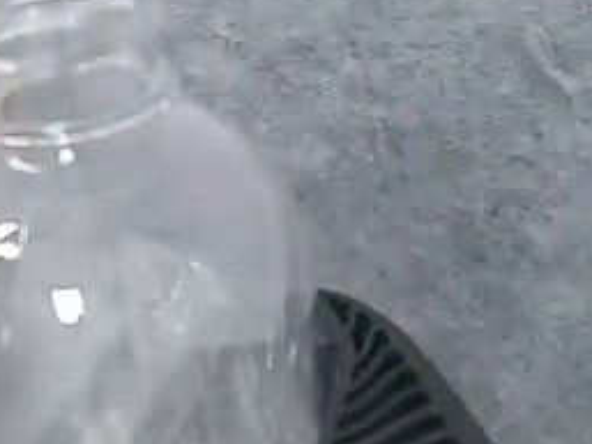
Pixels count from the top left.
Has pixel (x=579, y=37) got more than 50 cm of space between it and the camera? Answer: no
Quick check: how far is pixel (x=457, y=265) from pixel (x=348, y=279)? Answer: 2.8 cm
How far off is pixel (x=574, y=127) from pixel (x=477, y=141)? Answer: 2.7 cm
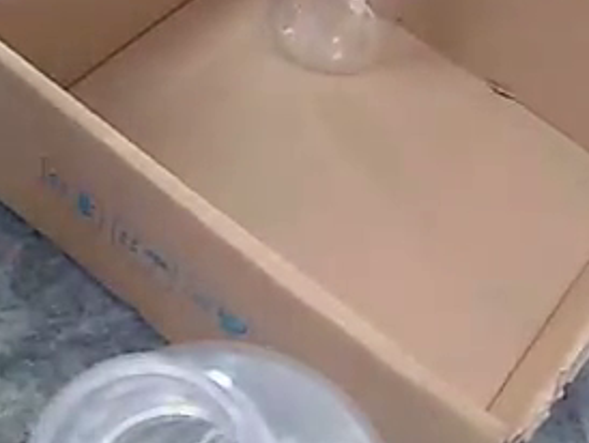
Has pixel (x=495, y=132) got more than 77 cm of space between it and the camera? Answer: no
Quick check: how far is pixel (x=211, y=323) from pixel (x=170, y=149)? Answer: 8.3 cm
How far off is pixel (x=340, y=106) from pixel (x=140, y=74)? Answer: 7.1 cm
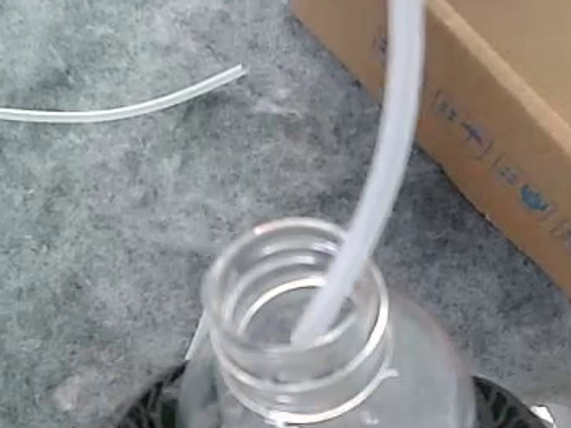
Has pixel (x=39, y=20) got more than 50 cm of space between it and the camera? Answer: no
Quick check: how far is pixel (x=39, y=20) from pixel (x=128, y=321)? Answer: 9.8 cm
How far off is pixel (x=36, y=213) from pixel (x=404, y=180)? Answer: 10.6 cm
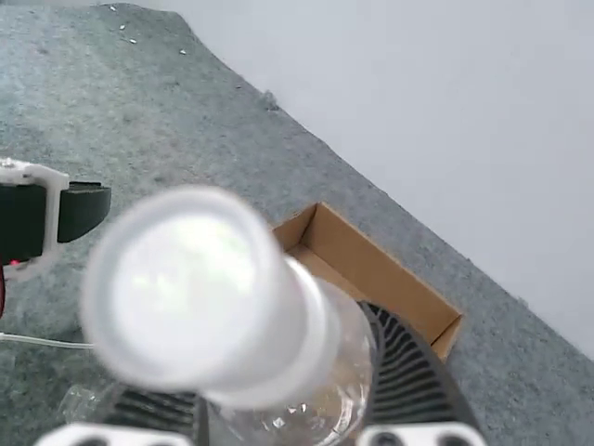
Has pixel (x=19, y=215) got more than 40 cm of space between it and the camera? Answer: no
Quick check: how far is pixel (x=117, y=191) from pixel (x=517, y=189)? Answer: 43.1 cm
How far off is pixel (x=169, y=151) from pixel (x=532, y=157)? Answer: 39.6 cm
